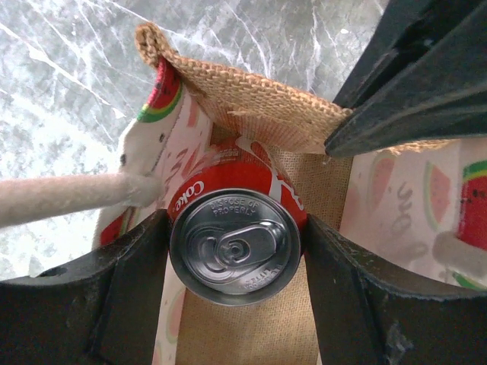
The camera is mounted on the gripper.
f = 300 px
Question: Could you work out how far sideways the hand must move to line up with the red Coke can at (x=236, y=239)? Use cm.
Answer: Left 0.4 centimetres

